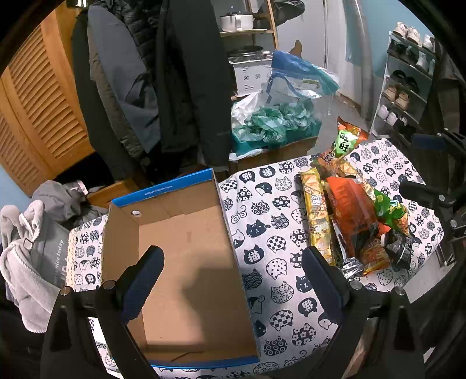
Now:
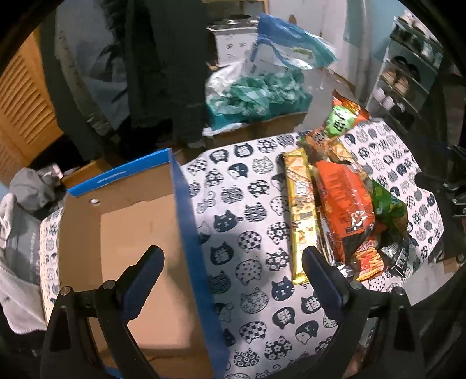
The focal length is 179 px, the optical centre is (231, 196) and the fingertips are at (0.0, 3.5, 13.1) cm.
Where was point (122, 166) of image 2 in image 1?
[169, 182]
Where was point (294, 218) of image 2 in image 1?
[312, 223]
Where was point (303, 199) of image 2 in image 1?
[318, 208]
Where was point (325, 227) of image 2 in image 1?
[337, 230]
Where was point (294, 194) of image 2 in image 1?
[310, 204]
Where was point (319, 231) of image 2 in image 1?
[332, 233]
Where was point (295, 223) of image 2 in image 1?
[313, 227]
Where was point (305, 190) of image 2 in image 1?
[319, 201]
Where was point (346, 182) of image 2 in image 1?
[351, 192]
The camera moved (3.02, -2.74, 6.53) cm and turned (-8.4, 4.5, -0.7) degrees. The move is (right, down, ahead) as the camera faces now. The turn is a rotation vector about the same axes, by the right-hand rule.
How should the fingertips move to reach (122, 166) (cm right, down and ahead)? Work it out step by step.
Same point in image 1: (169, 182)
Lens distortion: too large to triangulate
Depth ~ 22.9 cm
Right of the camera ~ -16.3 cm
Down from the camera ~ -4.4 cm
From the fingertips = (right, down, depth) - fingertips = (-16.3, -4.4, 22.9) - (0.0, 3.5, 13.1) = (-16.3, -7.9, 9.8) cm
Would the fingertips close on that exact spot? no
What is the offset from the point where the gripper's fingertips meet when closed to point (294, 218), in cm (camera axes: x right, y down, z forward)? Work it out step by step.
Same point in image 1: (312, 223)
Lens distortion: too large to triangulate
Depth ~ 25.9 cm
Right of the camera ~ 9.6 cm
Down from the camera ~ 3.3 cm
From the fingertips = (right, down, depth) - fingertips = (9.6, 3.3, 25.9) - (0.0, 3.5, 13.1) = (9.6, -0.2, 12.8) cm
Would the fingertips close on that exact spot? no
